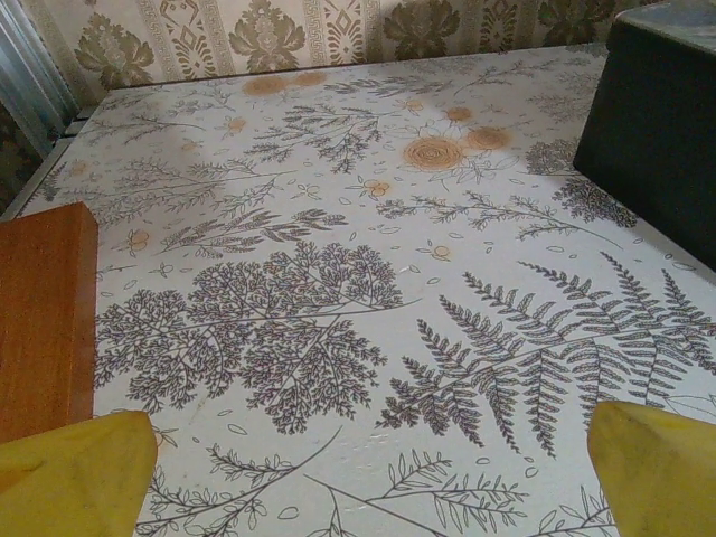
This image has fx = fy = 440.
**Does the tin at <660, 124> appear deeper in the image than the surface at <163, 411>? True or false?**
true

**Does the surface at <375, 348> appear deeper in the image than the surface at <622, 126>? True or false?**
false

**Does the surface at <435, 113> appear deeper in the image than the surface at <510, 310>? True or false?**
true

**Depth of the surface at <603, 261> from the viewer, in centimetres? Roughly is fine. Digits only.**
22

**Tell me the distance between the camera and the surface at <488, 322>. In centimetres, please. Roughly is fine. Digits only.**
20

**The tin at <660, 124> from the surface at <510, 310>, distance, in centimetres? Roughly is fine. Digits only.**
12

